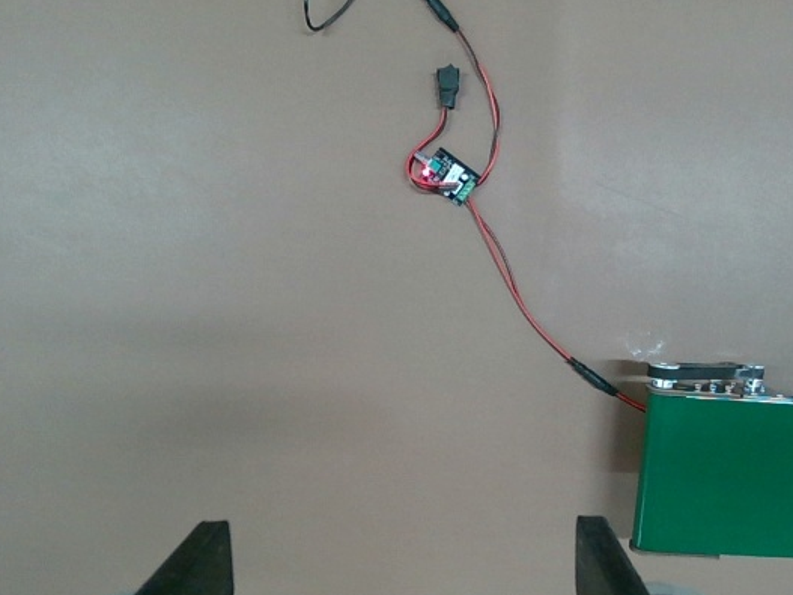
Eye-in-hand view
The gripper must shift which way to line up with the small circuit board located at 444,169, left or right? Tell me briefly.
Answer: Right, no doubt.
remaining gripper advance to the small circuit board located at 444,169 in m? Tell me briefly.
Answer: The small circuit board located at 444,169: 0.414 metres.
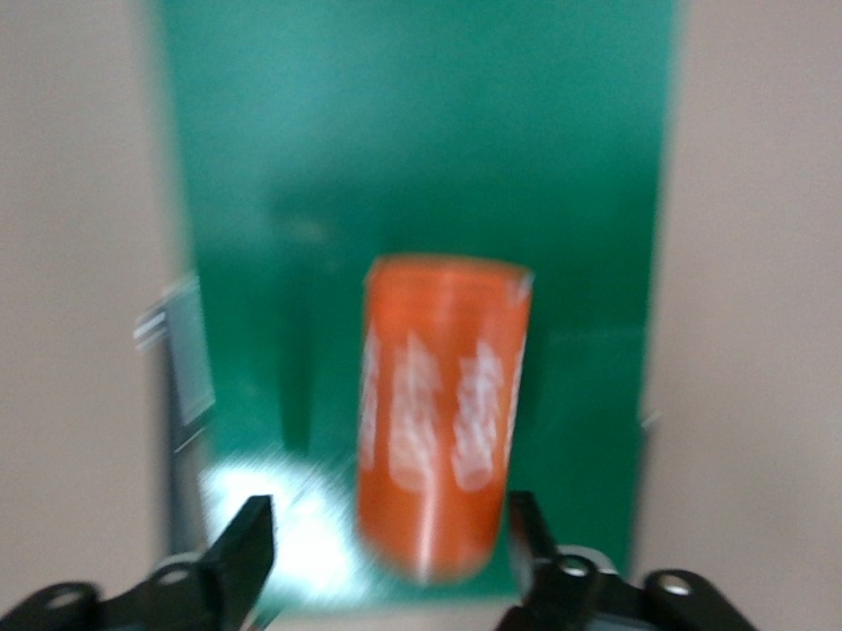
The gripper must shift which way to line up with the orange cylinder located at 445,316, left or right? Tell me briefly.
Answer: Right, no doubt.
